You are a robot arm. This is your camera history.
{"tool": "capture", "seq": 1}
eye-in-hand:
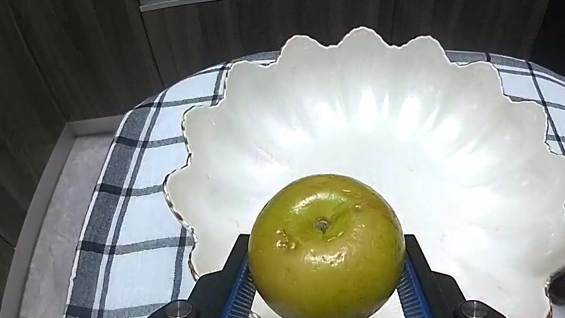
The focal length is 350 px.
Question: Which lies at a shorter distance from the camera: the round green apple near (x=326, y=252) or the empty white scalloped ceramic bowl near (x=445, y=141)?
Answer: Weighing the round green apple near (x=326, y=252) against the empty white scalloped ceramic bowl near (x=445, y=141) for camera distance, the nearer is the round green apple.

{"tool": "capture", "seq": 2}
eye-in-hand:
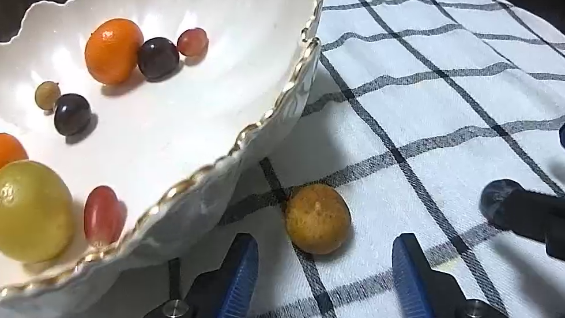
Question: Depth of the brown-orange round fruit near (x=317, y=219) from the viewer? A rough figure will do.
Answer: Looking through the camera, the brown-orange round fruit near (x=317, y=219) is about 5 in away.

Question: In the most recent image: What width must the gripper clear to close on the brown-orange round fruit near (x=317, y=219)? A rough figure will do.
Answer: The physical width of the brown-orange round fruit near (x=317, y=219) comes out to 1 in.

